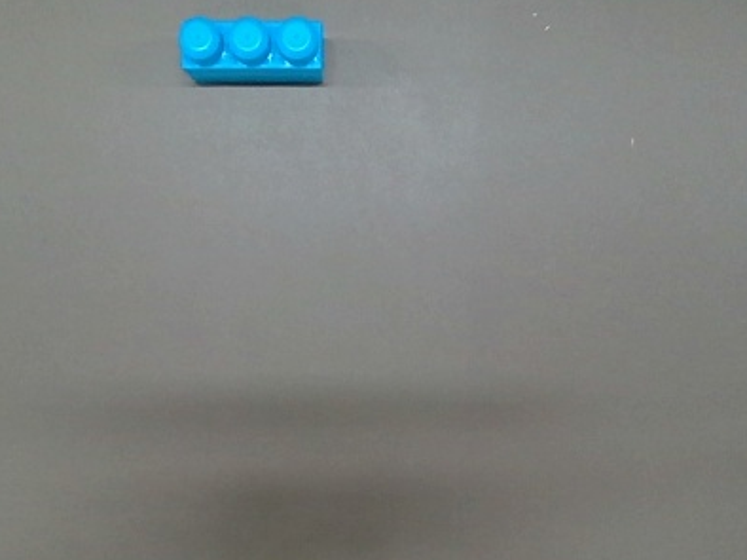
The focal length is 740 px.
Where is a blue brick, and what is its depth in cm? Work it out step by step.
Position in the image: (245, 52)
Opposite edges: (181, 50), (323, 50)
Size in the image = 323 - 181 = 142 px
Actual size ≈ 9.3 cm
Distance from the camera = focal length · actual size / size in the image = 740 · 9.3 / 142 = 48.5 cm
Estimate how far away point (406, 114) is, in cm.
52.9
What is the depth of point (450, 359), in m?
0.552
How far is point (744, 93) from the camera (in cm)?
52.5
